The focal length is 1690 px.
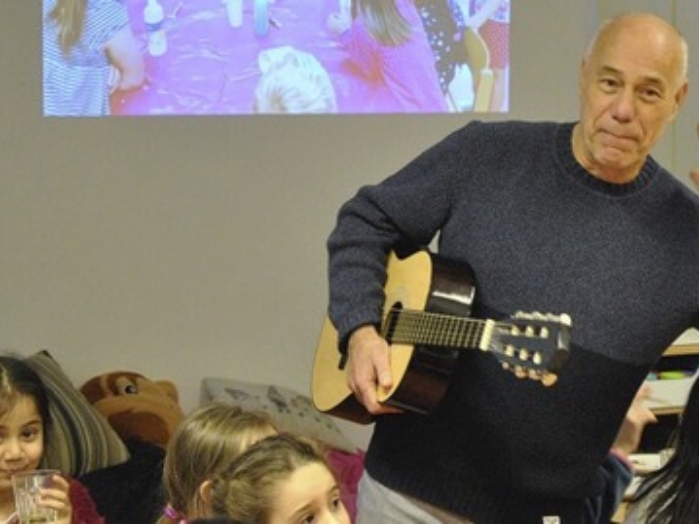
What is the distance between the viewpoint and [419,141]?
5757 millimetres

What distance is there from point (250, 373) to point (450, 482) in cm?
296

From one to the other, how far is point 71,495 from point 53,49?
2.26 m

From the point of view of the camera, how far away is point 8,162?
534cm

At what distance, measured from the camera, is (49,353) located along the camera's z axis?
5413 mm

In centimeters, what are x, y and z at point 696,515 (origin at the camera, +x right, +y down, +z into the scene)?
(65, 47, 312)

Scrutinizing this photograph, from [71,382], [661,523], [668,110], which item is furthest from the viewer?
[71,382]

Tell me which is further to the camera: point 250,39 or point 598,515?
point 250,39

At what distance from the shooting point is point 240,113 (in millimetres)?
5554

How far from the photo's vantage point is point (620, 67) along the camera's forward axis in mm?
2628

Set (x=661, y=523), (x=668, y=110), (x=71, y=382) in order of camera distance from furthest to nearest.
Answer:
(x=71, y=382)
(x=661, y=523)
(x=668, y=110)

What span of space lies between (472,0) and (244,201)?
40.7 inches

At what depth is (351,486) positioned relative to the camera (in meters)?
5.03

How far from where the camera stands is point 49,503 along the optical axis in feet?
9.35

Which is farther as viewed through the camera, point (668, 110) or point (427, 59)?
point (427, 59)

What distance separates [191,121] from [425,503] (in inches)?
114

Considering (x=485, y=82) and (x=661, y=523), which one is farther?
(x=485, y=82)

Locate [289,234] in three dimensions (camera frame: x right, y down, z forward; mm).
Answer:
(-202, -92, 5683)

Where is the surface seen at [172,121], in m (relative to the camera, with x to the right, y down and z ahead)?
(-0.57, -0.45, 5.48)

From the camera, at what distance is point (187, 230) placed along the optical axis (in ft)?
18.2

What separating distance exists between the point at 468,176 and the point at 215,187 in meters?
2.84

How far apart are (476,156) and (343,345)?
389mm

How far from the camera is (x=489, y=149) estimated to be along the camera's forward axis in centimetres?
281
